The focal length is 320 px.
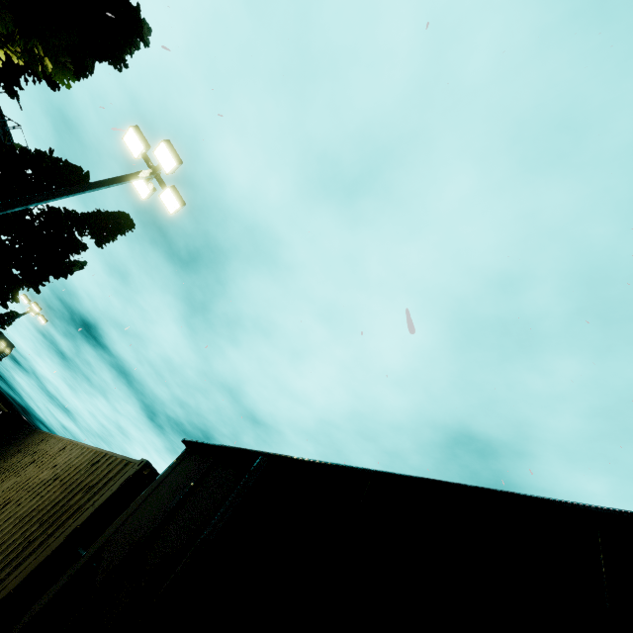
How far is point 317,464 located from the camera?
2.42m

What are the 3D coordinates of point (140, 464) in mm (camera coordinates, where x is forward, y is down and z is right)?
(4500, 2102, -2496)

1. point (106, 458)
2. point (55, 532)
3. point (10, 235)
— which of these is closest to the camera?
point (55, 532)

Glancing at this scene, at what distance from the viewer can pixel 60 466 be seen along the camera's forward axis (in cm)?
620

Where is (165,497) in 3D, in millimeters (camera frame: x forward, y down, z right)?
(3125, 1792, -1489)

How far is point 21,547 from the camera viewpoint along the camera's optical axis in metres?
4.23

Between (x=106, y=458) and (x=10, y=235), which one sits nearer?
(x=106, y=458)

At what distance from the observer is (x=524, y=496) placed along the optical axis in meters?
1.56

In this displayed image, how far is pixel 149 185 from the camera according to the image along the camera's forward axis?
393 inches

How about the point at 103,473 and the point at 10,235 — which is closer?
the point at 103,473

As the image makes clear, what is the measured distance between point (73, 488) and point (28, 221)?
77.6 feet

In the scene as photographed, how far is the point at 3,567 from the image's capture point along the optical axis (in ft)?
13.0

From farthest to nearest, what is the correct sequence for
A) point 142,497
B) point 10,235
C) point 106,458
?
point 10,235, point 106,458, point 142,497

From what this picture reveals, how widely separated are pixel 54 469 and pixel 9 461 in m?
3.89

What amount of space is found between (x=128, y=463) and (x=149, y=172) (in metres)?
8.17

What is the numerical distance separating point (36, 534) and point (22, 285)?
114ft

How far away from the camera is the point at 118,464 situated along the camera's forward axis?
5.02 meters

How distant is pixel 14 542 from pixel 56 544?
4.70 feet

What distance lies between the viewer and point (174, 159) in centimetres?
878

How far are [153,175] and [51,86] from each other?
17.7 meters

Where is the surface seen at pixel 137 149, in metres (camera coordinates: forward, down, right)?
(9.30, -4.90, -5.24)

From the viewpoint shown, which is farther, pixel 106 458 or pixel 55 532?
pixel 106 458

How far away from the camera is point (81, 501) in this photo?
4.47 m
